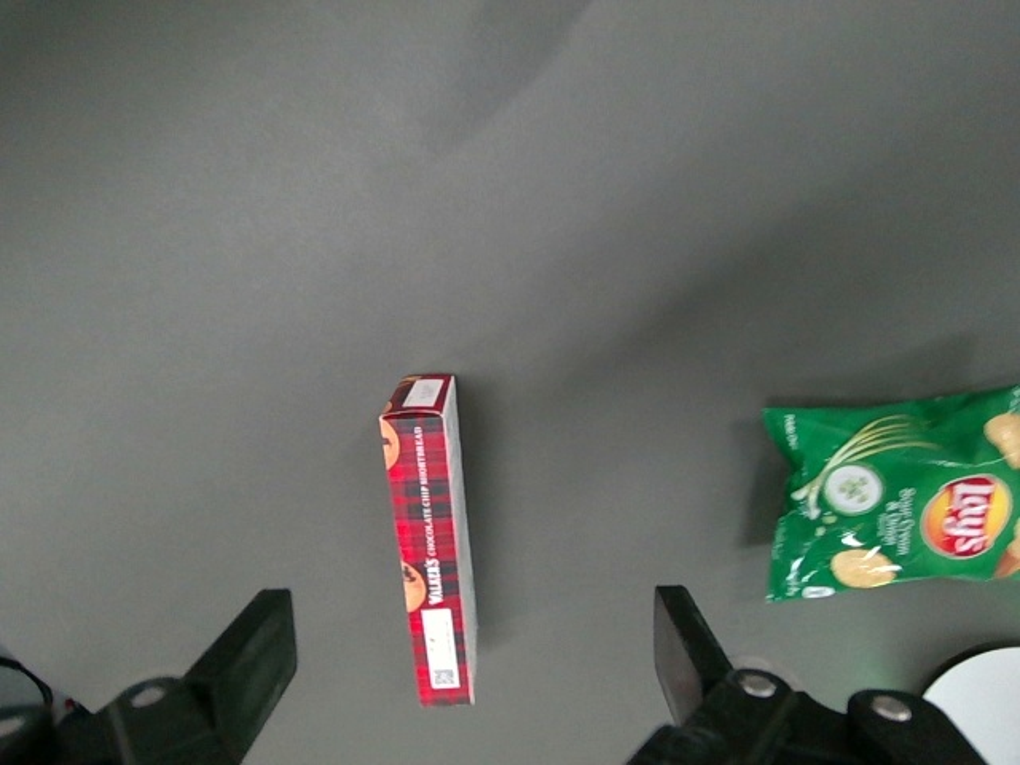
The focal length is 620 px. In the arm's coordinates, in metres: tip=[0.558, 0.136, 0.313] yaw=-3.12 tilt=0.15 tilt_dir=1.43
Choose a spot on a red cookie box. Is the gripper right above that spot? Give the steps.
Red cookie box: at (431, 542)
Where the gripper would land: (504, 334)
Error right in the picture ≈ -0.049 m
Error up in the picture ≈ -0.122 m
Picture right, in the arm's axes = (cos(yaw), sin(yaw)) = (cos(-3.12), sin(-3.12)) = (-1.000, -0.022)
Picture up, in the arm's axes = (-sin(yaw), cos(yaw)) = (0.022, -1.000)
Move = error right × picture right + error up × picture up = -0.049 × (-1.000, -0.022) + (-0.122) × (0.022, -1.000) = (0.046, 0.123) m
Target = tip + move = (0.558, 0.136) + (0.046, 0.123) = (0.604, 0.259) m
Length of the move = √(0.046² + 0.123²) = 0.131 m
Lined up (within 0.02 m)? 0.131 ≥ 0.02, so no
